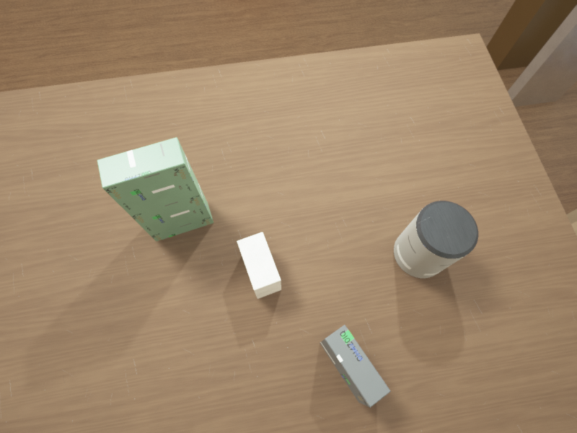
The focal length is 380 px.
The camera sees the can near [435, 239] at a depth of 44.2 centimeters.
Of the two, point [172, 365] and point [1, 140], the farther is point [1, 140].
Ranking the box near [156, 189] and point [81, 190] by depth, the farther comes out as point [81, 190].
From where the picture was taken, point [146, 230] is about 51.0 centimeters away.
In this photo, of point [547, 157] and point [429, 211], the more distant one is point [547, 157].
Measured point to point, the can near [435, 239] and point [146, 230] are 37.2 centimeters apart.
Point [1, 140] and the box near [156, 189] sit about 38.3 centimeters from each other.
The photo places point [410, 272] at a depth of 52.3 centimeters.
